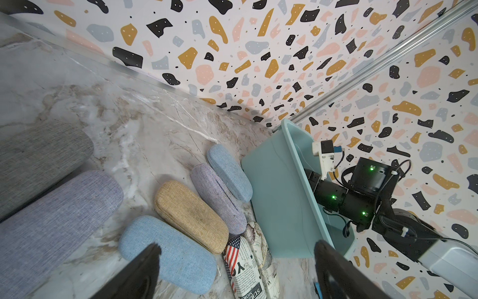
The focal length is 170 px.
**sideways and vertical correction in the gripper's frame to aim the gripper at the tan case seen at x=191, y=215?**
left 3.0 inches and down 5.0 inches

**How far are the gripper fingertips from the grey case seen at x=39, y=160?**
9.3 inches

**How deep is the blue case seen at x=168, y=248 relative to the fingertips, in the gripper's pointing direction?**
3.8 inches

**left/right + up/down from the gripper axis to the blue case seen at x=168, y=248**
left 3.9 inches and down 5.2 inches

